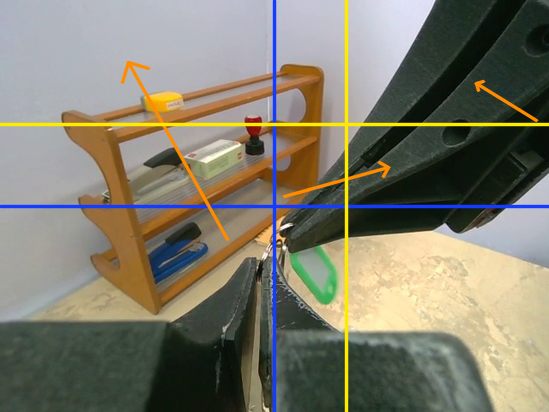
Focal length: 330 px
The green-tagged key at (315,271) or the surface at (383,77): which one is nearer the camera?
green-tagged key at (315,271)
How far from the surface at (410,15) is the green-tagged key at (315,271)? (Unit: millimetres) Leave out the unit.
640
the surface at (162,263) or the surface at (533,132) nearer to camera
surface at (533,132)
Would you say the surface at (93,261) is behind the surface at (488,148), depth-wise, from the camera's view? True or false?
true
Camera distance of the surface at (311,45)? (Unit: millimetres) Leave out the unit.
759
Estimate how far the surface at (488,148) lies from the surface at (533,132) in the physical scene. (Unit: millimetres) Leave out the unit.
14
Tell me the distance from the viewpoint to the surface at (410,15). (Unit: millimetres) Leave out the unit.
617
